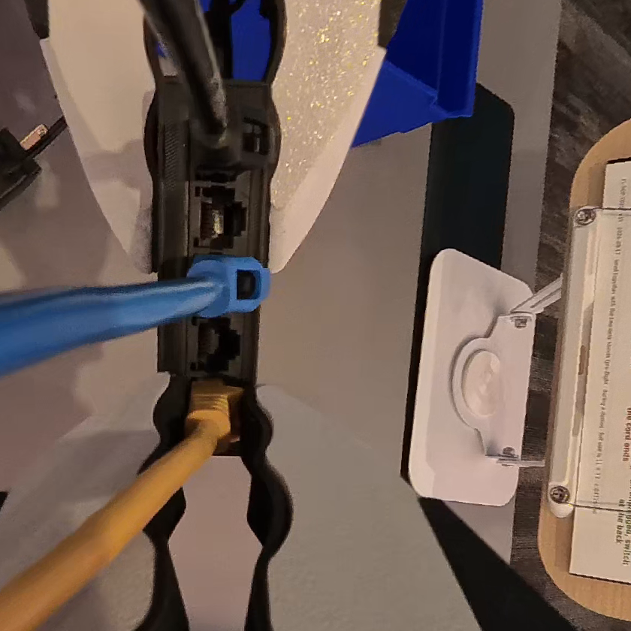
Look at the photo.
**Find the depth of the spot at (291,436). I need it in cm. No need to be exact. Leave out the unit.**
11

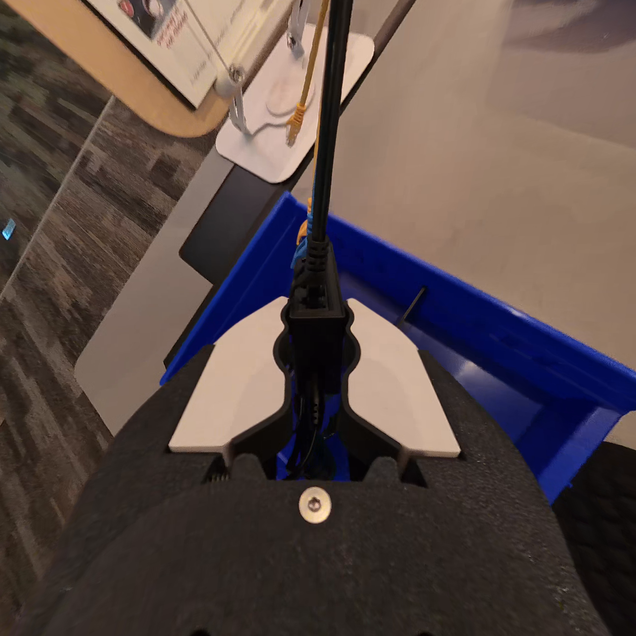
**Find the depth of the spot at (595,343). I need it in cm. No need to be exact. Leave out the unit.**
23

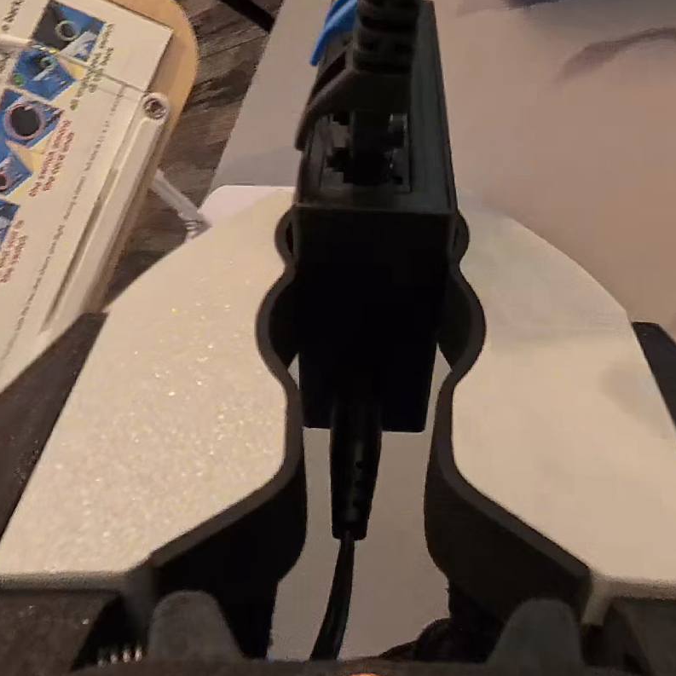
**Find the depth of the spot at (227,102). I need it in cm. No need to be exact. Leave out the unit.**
230

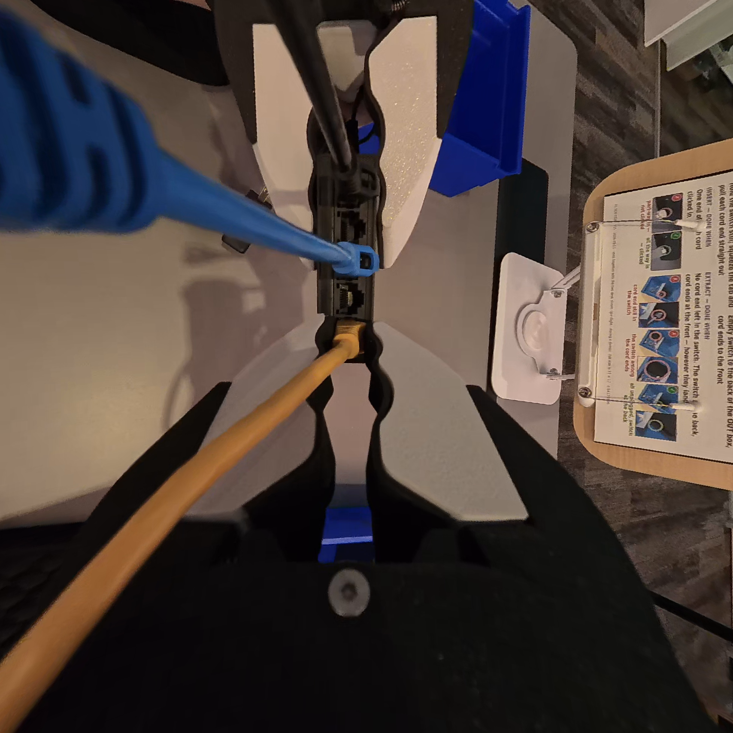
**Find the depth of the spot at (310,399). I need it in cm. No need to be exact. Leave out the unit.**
9

